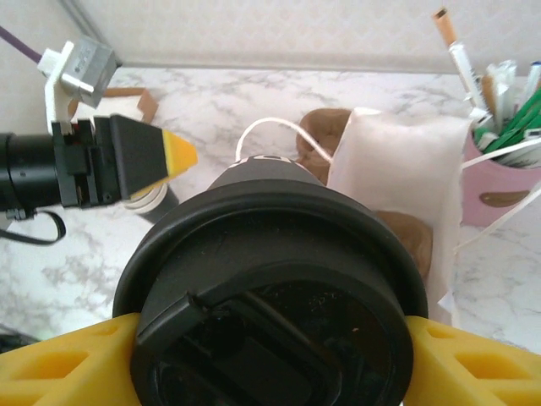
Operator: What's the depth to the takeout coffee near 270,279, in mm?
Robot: 67
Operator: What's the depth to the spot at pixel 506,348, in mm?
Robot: 72
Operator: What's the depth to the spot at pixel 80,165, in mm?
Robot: 223
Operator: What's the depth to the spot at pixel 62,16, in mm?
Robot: 841
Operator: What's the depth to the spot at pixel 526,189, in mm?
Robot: 426
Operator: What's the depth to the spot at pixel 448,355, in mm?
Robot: 68
